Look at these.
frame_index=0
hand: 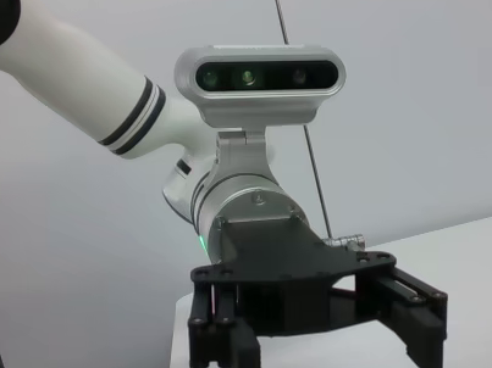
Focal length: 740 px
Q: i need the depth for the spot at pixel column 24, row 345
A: Approx. 89.7 centimetres
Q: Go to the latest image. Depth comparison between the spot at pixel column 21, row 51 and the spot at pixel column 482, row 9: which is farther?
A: The spot at pixel column 482, row 9
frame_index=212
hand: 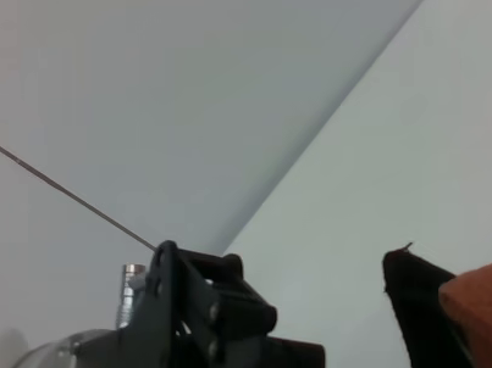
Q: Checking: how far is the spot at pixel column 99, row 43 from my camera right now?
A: Approx. 69.6 centimetres
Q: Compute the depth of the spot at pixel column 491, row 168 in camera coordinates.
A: Approx. 52.5 centimetres
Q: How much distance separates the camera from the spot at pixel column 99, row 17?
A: Approx. 69.0 centimetres
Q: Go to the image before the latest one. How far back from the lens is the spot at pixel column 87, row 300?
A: Approx. 89.3 centimetres
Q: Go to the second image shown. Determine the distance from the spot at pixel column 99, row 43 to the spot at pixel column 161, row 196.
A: Approx. 16.4 centimetres
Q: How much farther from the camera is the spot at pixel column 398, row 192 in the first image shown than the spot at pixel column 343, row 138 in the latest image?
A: 17.2 centimetres
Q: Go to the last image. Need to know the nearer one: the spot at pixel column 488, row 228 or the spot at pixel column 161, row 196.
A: The spot at pixel column 488, row 228
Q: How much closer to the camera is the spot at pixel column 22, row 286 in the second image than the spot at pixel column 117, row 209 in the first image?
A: 14.3 centimetres
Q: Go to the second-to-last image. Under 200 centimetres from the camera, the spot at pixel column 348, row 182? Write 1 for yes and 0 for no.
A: 1
